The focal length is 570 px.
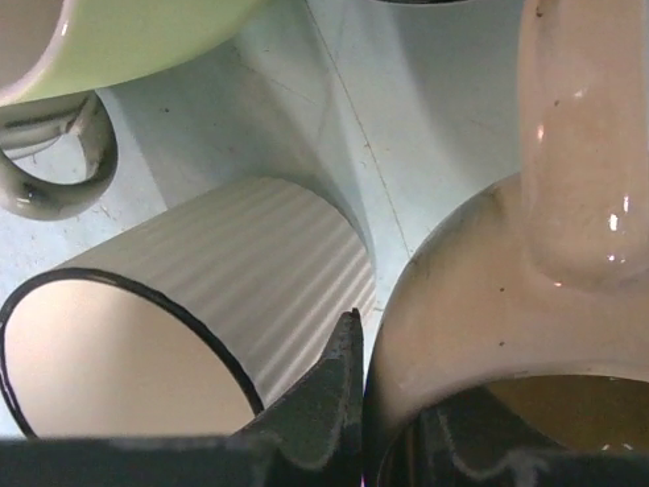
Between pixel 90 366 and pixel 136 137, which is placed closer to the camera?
pixel 90 366

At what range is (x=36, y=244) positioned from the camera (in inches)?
11.58

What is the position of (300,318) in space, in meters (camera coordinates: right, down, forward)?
(-0.007, 0.022, 0.167)

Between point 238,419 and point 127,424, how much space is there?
5.2 centimetres

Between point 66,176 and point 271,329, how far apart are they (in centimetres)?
15.9

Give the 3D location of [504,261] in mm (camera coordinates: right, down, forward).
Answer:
(28, 3, 85)

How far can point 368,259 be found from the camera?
8.64 inches

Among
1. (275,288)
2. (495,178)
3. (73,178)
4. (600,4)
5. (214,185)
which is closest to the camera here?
(600,4)

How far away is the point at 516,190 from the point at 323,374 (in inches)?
1.94

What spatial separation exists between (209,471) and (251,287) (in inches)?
4.94

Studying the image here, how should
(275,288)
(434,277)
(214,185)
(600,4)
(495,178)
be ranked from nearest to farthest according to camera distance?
(600,4) < (434,277) < (275,288) < (495,178) < (214,185)

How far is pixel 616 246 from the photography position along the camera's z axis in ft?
0.24

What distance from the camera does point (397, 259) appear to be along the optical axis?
0.721ft

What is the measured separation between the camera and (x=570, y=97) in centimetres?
7.0

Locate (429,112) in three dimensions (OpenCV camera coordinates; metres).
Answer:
(0.036, -0.045, 0.194)

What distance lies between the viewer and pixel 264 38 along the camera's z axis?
208mm

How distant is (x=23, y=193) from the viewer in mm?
185

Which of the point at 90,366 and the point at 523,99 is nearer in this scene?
the point at 523,99

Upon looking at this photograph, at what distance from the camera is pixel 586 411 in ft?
0.40

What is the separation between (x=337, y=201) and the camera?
222 millimetres

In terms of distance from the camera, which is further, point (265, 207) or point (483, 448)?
point (265, 207)

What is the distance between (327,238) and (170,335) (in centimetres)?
7.2

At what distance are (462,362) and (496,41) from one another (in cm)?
13.0
